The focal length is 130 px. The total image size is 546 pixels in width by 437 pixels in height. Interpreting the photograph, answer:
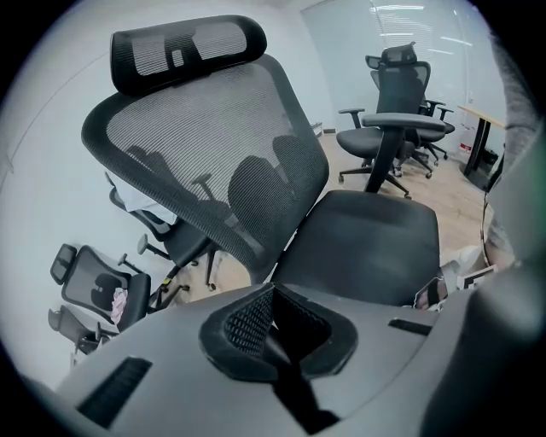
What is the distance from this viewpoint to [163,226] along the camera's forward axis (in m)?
0.827

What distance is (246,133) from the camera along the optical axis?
23.7 cm

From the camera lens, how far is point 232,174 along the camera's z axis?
0.229 meters

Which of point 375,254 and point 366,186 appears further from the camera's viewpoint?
point 366,186

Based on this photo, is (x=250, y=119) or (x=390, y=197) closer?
(x=250, y=119)

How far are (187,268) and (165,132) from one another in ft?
4.627

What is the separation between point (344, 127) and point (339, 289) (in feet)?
8.919

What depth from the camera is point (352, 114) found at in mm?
800

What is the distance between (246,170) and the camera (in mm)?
246

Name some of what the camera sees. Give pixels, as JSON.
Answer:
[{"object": "mesh backrest", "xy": [212, 136]}]

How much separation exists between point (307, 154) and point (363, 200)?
0.853 ft

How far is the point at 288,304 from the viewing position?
0.081m

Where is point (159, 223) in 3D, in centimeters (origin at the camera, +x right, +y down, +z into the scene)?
(-86.1, 1.1, 79.4)

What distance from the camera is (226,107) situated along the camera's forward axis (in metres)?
0.204

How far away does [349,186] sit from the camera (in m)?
1.063

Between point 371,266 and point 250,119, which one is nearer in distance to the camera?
point 250,119

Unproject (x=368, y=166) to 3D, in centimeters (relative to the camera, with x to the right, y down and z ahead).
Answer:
(84.3, -48.3, 93.4)

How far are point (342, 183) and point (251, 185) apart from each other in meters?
1.144
